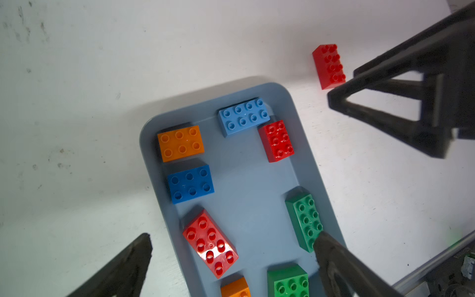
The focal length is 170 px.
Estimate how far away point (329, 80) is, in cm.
26.7
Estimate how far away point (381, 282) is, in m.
0.061
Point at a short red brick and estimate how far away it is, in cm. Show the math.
Position in the image: (276, 140)
Opposite edges: (263, 146), (289, 137)
Apparent size = √((289 - 263)² + (146 - 137)²) = 28 px
Real size ≈ 3.7 cm
Distance = focal length × real size / apparent size = 170 × 3.7 / 28 = 22.5 cm
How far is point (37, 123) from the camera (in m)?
0.183
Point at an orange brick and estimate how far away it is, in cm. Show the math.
Position in the image: (180, 143)
Opposite edges: (159, 148), (201, 138)
Apparent size = √((201 - 159)² + (148 - 138)²) = 43 px
Real size ≈ 4.8 cm
Distance = focal length × real size / apparent size = 170 × 4.8 / 43 = 19.0 cm
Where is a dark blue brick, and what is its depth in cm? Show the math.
Position in the image: (191, 184)
Opposite edges: (170, 190), (211, 179)
Apparent size = √((211 - 170)² + (190 - 179)²) = 42 px
Real size ≈ 4.7 cm
Distance = focal length × real size / apparent size = 170 × 4.7 / 42 = 19.0 cm
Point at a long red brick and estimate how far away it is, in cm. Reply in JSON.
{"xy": [210, 243], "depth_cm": 19.0}
